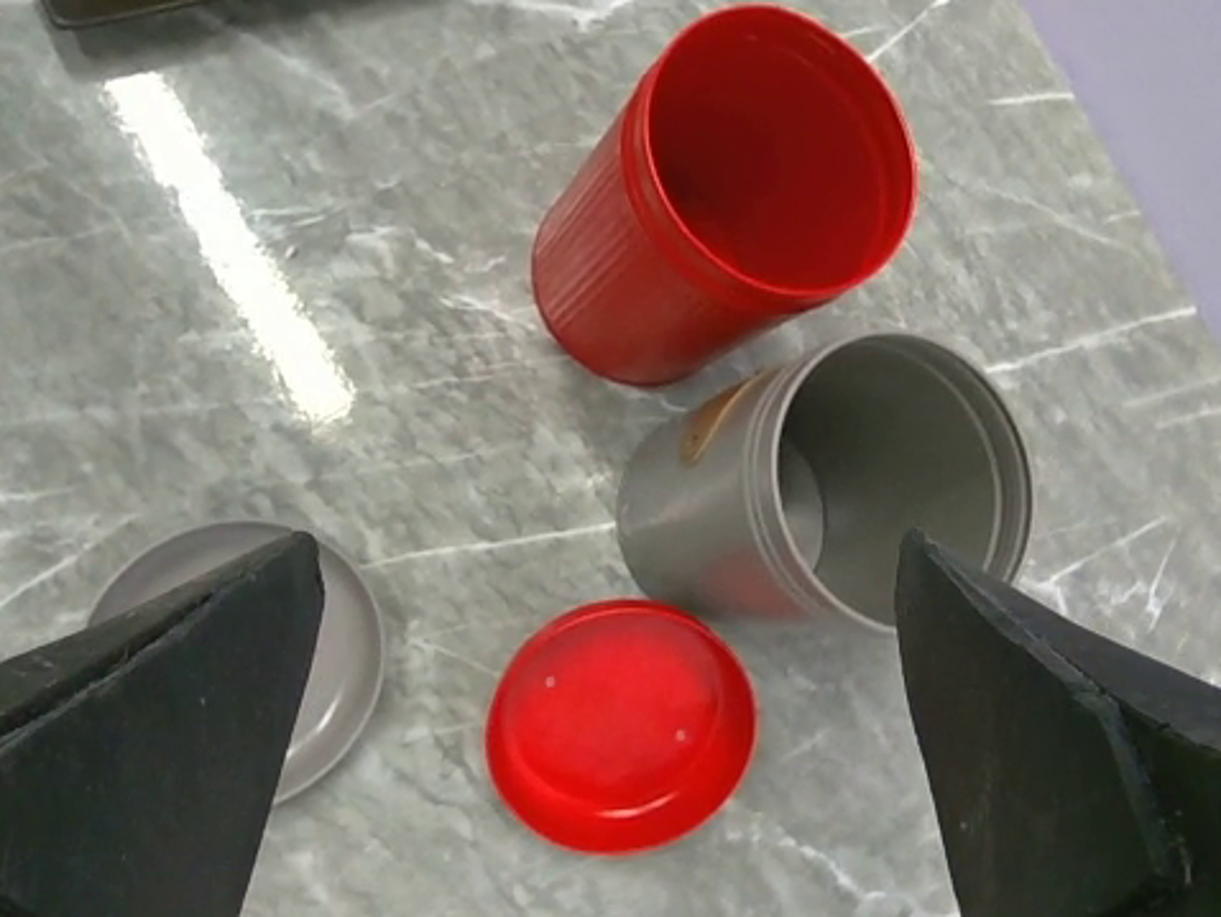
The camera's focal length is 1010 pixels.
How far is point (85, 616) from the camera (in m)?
0.387
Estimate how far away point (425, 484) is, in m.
0.438
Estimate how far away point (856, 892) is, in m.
0.475
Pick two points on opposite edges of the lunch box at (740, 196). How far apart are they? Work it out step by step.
Physical span ≈ 17.6 cm
Endpoints: (589, 369), (862, 58)
Span in pixels = √((862 − 589)² + (369 − 58)²) = 414 px
